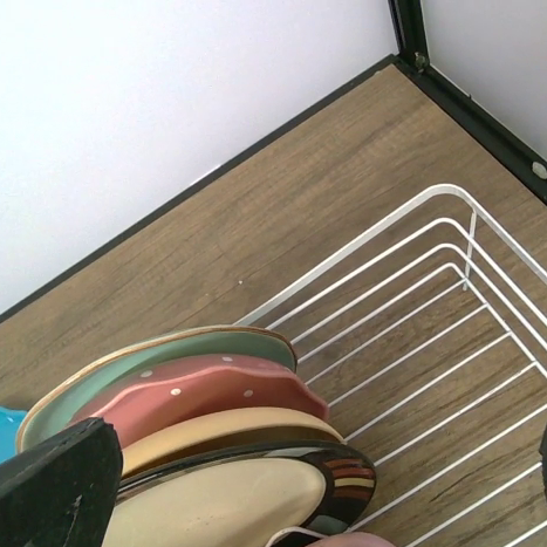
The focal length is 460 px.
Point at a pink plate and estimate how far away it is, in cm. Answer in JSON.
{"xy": [177, 391], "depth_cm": 25.8}
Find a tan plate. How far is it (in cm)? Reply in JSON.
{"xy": [247, 426], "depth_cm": 24.7}
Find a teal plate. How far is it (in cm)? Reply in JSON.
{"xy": [49, 416], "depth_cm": 26.7}
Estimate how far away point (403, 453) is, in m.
0.38
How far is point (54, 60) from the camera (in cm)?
45.5
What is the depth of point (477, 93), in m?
0.55
